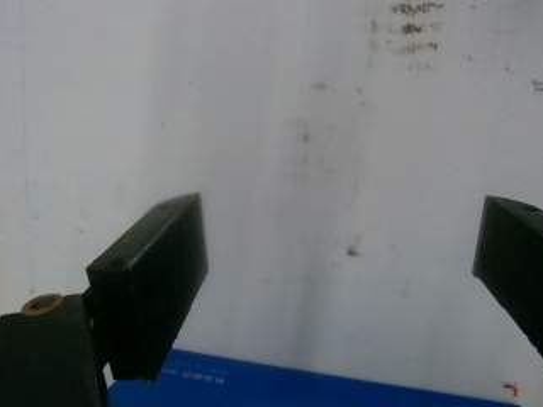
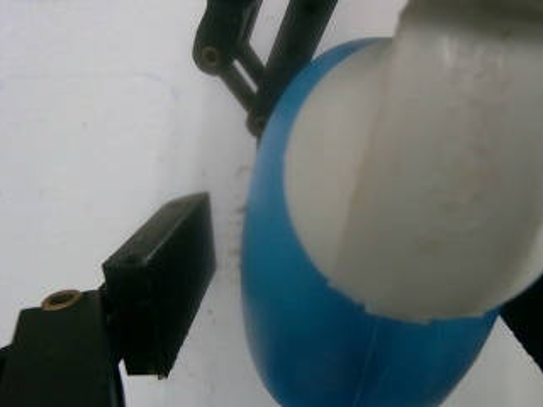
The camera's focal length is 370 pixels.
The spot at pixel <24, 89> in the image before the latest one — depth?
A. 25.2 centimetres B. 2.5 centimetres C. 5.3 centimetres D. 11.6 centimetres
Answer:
A
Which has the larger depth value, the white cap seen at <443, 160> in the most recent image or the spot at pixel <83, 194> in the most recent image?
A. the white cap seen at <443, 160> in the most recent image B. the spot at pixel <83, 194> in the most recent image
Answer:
B
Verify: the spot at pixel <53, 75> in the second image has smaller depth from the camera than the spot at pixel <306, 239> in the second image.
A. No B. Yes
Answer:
A
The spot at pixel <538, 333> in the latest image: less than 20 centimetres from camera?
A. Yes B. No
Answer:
A
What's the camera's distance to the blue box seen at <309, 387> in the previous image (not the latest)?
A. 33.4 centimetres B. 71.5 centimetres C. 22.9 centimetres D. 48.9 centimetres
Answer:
C
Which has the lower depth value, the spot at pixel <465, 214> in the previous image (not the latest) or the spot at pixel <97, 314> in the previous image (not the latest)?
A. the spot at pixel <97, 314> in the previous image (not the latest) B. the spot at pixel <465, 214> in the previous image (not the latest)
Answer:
A
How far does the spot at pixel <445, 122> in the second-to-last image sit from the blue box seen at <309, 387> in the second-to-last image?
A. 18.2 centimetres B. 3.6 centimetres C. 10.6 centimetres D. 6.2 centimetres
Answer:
A
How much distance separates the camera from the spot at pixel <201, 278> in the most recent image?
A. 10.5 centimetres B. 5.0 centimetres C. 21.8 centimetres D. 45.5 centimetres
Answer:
A
